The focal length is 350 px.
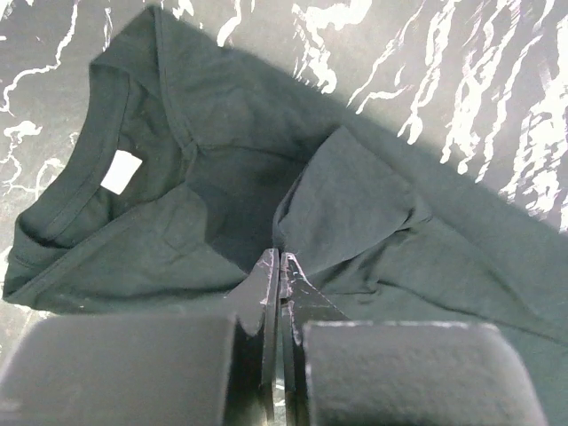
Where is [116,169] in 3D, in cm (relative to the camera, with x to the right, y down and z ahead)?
(-13.5, -3.8, 27.5)

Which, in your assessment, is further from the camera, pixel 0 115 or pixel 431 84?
pixel 431 84

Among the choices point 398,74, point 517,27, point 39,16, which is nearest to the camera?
point 39,16

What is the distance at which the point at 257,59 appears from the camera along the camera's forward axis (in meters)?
0.29

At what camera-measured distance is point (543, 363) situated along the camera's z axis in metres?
0.42

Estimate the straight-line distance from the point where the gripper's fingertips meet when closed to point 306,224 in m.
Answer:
0.12

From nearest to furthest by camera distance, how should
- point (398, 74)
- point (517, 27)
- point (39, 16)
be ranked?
1. point (39, 16)
2. point (398, 74)
3. point (517, 27)

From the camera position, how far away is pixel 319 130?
0.31m

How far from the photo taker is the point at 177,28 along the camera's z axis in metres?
0.27

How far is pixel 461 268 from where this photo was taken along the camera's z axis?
1.224 ft

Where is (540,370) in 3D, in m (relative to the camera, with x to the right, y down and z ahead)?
(0.316, 0.191, 0.423)

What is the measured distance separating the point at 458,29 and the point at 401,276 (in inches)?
9.97

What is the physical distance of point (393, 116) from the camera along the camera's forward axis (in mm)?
333

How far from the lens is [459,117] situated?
0.35 metres

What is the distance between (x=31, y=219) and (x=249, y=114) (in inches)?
7.43

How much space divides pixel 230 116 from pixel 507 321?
1.260ft

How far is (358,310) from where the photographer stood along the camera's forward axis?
346mm

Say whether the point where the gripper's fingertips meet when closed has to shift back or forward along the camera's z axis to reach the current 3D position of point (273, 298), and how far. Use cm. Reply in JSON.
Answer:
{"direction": "back", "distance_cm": 5.5}

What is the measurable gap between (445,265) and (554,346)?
0.20 meters

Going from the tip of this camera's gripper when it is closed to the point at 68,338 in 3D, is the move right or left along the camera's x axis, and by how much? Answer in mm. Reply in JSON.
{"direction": "left", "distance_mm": 19}

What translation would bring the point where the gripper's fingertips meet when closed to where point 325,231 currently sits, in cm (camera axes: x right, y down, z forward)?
(3.4, -0.7, 12.8)

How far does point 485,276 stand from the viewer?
1.258 ft

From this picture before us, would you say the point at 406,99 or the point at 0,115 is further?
the point at 406,99

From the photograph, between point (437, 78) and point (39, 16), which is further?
point (437, 78)

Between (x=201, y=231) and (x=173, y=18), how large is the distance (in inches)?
6.83

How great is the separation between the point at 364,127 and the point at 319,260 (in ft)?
0.45

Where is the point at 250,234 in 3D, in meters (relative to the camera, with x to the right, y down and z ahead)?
(-0.029, 0.015, 0.288)
